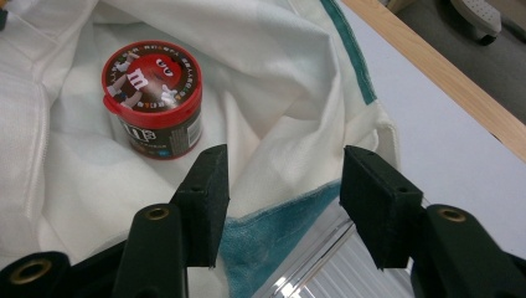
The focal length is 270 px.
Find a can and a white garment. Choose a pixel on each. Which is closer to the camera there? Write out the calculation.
Can: pixel (151, 83), depth ≈ 17.2 cm
White garment: pixel (285, 108), depth ≈ 22.4 cm
Depths: 17.2 < 22.4
Closer to the camera: can
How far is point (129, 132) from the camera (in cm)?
19.3
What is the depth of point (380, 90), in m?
0.317
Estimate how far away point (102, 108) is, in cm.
22.9
